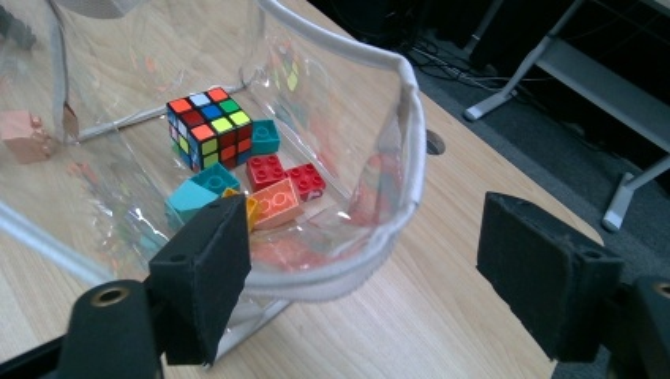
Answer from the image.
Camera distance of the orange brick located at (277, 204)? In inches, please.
About 12.2 inches
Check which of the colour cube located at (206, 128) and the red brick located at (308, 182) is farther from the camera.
The red brick
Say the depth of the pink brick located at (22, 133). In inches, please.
About 10.9 inches
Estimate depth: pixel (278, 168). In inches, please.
About 13.3 inches
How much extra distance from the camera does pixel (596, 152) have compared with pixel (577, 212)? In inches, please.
About 13.8 inches
